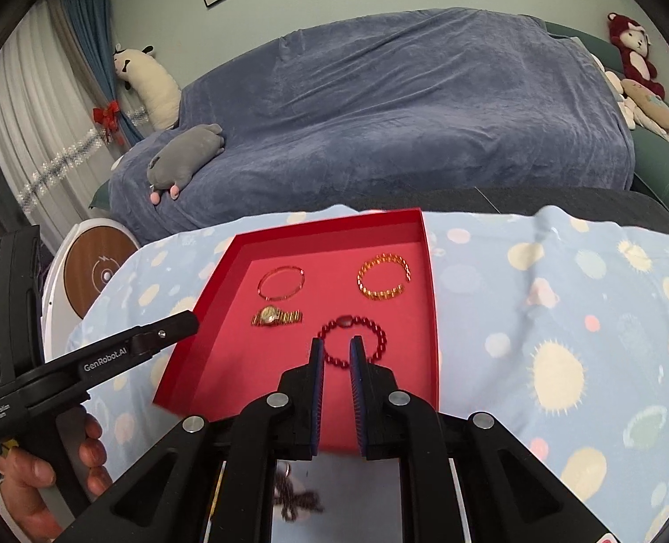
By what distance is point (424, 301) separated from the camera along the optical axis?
0.255 metres

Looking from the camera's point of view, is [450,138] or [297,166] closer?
[450,138]

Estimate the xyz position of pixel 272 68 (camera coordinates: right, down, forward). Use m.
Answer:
(-0.308, -1.021, 1.068)

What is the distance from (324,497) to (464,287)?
0.230m

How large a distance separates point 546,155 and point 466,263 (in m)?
0.712

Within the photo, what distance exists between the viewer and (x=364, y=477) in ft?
0.515

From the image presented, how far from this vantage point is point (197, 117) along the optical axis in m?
1.252

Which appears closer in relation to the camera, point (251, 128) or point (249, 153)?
point (249, 153)

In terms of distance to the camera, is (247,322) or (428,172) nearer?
(247,322)

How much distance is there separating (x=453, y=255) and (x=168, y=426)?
37.3 cm

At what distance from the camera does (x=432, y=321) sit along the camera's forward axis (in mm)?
192

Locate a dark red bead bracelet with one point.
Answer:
(382, 341)

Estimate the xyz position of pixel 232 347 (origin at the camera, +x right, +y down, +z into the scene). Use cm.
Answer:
(-11.2, 8.4, 28.0)

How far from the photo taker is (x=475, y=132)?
67.5 cm

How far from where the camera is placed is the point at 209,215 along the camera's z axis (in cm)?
94.8

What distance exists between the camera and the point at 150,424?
22.6cm

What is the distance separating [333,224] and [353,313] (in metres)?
0.110

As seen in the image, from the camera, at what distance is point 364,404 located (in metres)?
0.078
